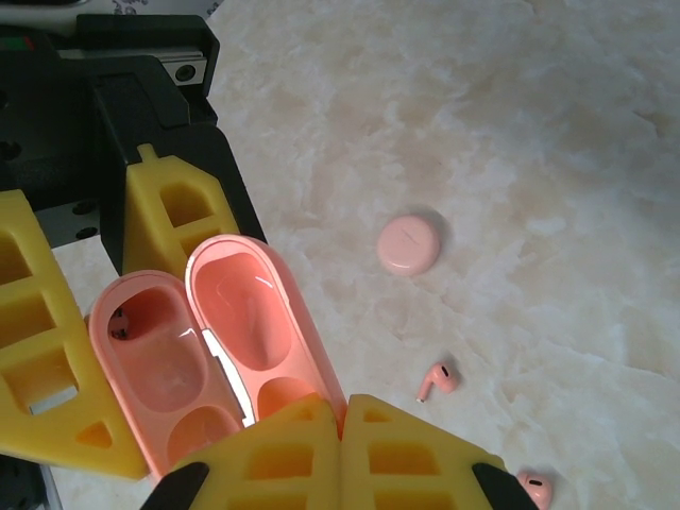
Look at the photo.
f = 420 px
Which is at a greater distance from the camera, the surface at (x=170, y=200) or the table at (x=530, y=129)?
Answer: I think the table at (x=530, y=129).
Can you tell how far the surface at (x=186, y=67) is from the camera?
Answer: Around 117 mm.
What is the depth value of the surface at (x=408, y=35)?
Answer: Estimated at 409 mm.
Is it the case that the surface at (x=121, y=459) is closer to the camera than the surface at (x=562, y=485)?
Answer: yes
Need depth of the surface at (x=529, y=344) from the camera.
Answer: Roughly 285 mm from the viewpoint.
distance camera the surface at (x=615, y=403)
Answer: About 256 mm from the camera.
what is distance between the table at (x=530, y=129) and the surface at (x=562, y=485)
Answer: Straight line: 255 mm.
